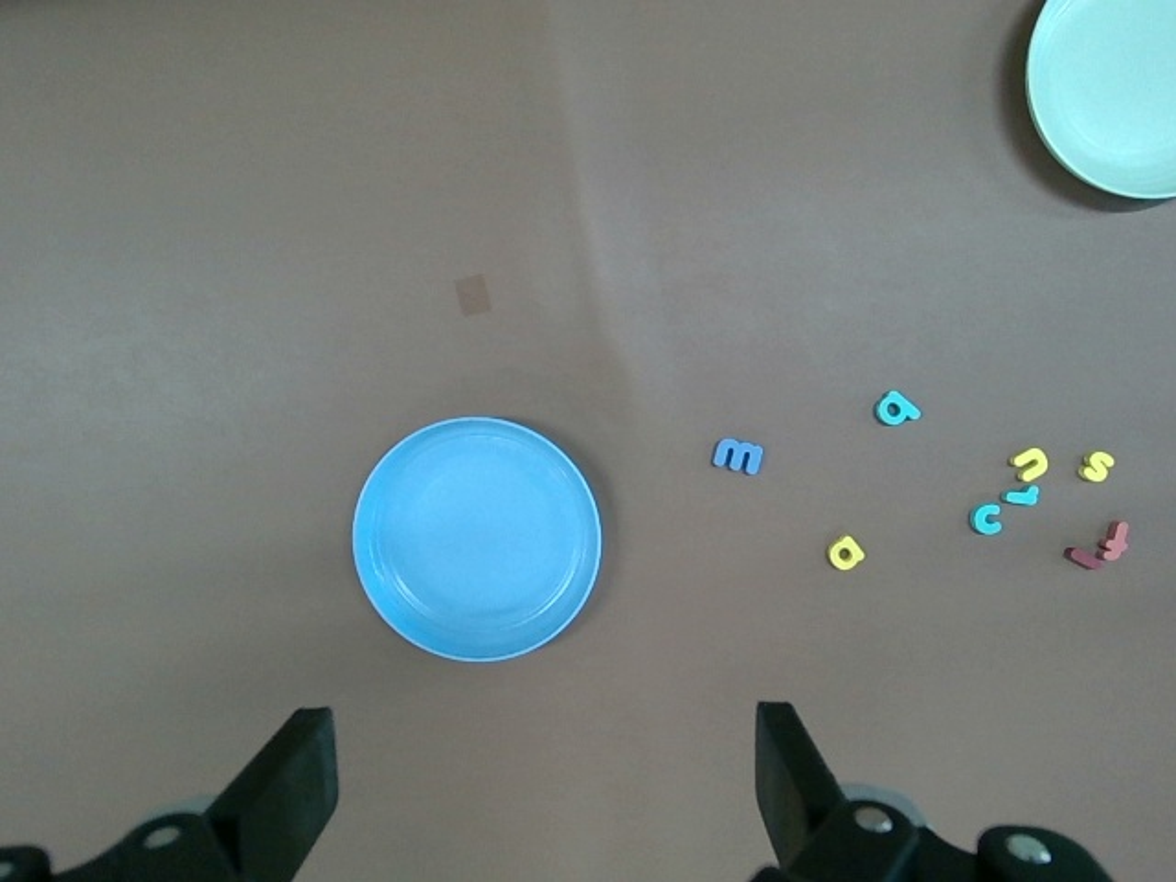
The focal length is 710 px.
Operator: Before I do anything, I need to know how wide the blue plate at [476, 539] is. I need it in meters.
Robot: 0.198 meters
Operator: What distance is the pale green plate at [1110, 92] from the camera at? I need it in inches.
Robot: 21.6 inches
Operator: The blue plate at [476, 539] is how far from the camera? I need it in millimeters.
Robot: 584 millimeters
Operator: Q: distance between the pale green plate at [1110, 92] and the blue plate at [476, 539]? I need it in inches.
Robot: 24.0 inches
